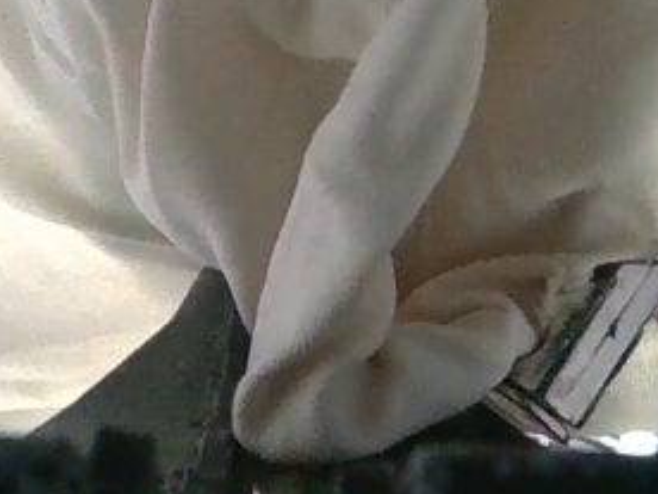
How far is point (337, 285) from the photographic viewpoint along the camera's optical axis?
0.094 meters

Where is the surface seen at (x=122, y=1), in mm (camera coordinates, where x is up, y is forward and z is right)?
(34, 137, -28)

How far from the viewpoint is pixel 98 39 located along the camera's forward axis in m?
0.139

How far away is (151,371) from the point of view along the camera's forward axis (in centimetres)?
9.6

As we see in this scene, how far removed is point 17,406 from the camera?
0.595 feet

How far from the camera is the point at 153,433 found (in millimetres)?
82

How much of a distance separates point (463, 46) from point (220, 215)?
32 millimetres

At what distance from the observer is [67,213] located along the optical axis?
15.6 cm

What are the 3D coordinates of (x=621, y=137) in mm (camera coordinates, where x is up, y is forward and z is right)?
(12, 112, 32)

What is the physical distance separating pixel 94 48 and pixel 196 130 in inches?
1.40

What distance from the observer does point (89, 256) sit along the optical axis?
0.157 metres

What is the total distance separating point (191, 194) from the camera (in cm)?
11.2

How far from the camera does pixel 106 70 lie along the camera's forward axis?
0.140 meters

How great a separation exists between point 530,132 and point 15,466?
0.083 m

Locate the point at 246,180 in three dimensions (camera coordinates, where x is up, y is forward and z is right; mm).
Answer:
(7, 111, -9)

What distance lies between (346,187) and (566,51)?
0.033m
